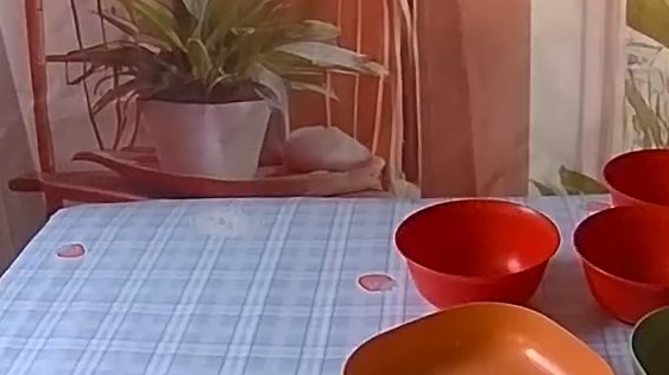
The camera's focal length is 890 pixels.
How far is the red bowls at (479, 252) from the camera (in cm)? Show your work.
True size ≈ 11.0 cm
Opposite edges: (400, 255), (556, 250)
Size in the image = √((556 − 400)² + (255 − 250)²) = 156 px
Depth = focal length × true size ÷ size in the image = 890 × 11.0 ÷ 156 = 62.8 cm
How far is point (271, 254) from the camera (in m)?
0.700
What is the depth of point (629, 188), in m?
0.685
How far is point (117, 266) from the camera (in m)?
0.708
